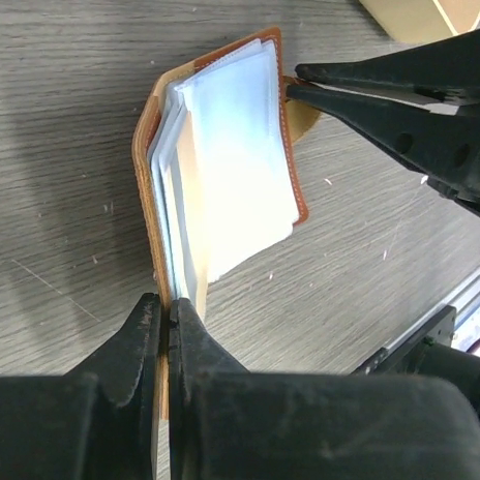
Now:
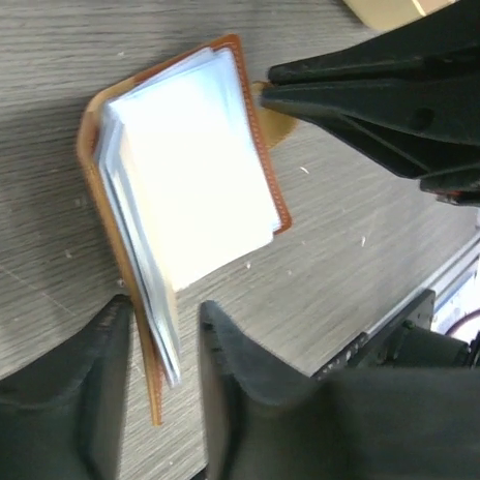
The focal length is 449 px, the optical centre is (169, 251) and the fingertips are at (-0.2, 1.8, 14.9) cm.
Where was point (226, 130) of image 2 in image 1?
[262, 126]
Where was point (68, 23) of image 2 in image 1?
[103, 30]
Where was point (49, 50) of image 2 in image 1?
[84, 56]
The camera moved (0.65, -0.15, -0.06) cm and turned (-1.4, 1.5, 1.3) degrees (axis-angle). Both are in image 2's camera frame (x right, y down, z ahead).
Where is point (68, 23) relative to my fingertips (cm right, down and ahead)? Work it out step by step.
Match in image 1: (103, 30)
Lens distortion: small
Corrected for the turn = (103, 30) rotated by (1.4, -1.5, -1.3) degrees = (85, 17)
Disparity in x = 85 - 68 = 17 px
Pixels from centre = 85 - 169 = -84 px
Depth = (focal length · move right - pixels from centre · move ahead) / disparity = (449 · 0.65 - (-84) · (-0.06)) / 17 = (291.85 - 5.04) / 17 = 286.81 / 17 = 16.9 cm
Right of the camera = (x - centre x) · depth / focal length = (68 - 169) · 16.9 / 449 = -3.8 cm
Down from the camera = (y - centre y) · depth / focal length = (23 - 251) · 16.9 / 449 = -8.6 cm
Offset = (right, down, depth) - fingertips = (-3.8, -8.6, 16.9) - (-0.2, 1.8, 14.9) = (-3.6, -10.4, 2.0) cm
Between the fingers? no
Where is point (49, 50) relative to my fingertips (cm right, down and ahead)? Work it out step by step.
Match in image 1: (84, 56)
Lens distortion: small, but the parallax is too slight for a reliable depth
Estimated depth ≈ 16.2 cm
Right of the camera = (x - centre x) · depth / focal length = (49 - 169) · 16.2 / 449 = -4.3 cm
Down from the camera = (y - centre y) · depth / focal length = (50 - 251) · 16.2 / 449 = -7.3 cm
Offset = (right, down, depth) - fingertips = (-4.3, -7.3, 16.2) - (-0.2, 1.8, 14.9) = (-4.1, -9.1, 1.3) cm
Between the fingers? no
